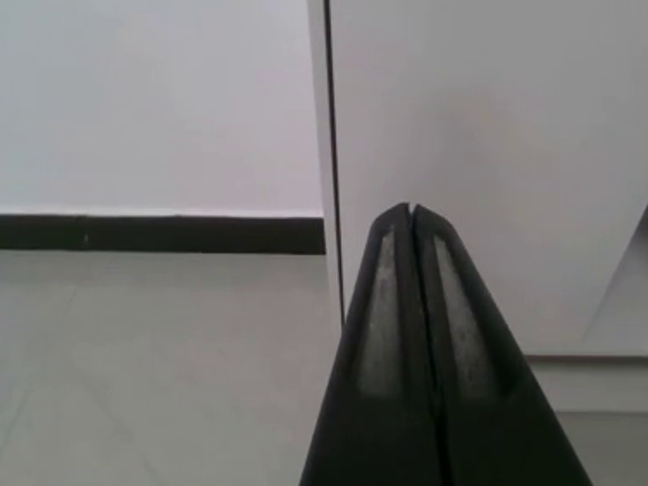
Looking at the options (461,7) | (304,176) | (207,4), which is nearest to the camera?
(461,7)

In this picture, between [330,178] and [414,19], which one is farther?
[330,178]

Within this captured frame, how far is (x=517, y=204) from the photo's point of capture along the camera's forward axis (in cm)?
45.9

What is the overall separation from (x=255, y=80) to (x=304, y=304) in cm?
33.3

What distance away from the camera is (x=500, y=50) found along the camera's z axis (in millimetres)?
366

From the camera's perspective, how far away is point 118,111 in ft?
2.530

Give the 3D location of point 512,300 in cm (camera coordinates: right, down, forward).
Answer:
(18.8, 5.7, 54.6)

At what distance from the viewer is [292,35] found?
0.674m

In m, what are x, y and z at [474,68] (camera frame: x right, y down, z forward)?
(0.103, -0.119, 0.376)

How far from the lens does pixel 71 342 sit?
33.16 inches

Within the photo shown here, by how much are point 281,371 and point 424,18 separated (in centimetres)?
55.7

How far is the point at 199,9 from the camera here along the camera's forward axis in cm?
66.5

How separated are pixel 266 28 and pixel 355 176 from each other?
316 millimetres

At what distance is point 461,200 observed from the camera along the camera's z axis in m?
0.459

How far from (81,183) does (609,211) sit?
72.4 cm

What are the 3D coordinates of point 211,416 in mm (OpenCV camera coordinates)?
(-149, 231, 757)

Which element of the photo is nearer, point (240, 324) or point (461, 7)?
point (461, 7)

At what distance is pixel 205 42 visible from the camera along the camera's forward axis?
27.25 inches

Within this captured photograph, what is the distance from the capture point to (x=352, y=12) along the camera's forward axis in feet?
1.165

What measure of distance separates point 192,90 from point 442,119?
1.417 feet

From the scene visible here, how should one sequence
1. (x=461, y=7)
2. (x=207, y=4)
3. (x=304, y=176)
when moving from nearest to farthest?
1. (x=461, y=7)
2. (x=207, y=4)
3. (x=304, y=176)

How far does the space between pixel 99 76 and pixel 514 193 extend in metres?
0.555

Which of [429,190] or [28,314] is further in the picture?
[28,314]
